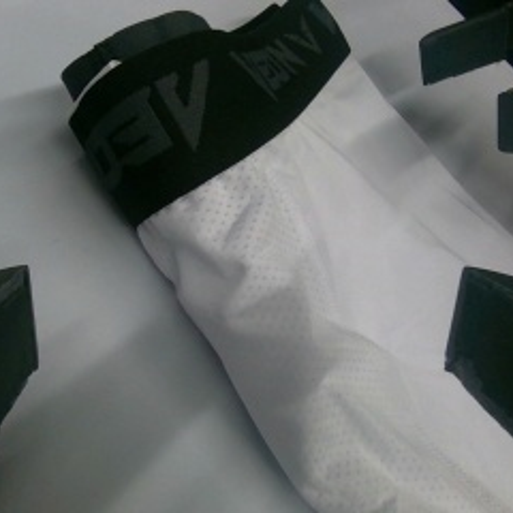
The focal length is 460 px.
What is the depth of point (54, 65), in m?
0.163
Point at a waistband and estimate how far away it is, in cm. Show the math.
Position in the image: (195, 101)
Endpoints: (180, 39), (251, 153)
Apparent size = sqrt((251 - 180)**2 + (153 - 39)**2) = 134 px
Actual size ~ 3.5 cm
Depth = focal length * actual size / apparent size = 460 * 3.5 / 134 = 12.0 cm
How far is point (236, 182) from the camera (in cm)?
12.4
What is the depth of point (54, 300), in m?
0.120
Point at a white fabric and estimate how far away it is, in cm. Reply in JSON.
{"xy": [313, 270], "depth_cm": 13.9}
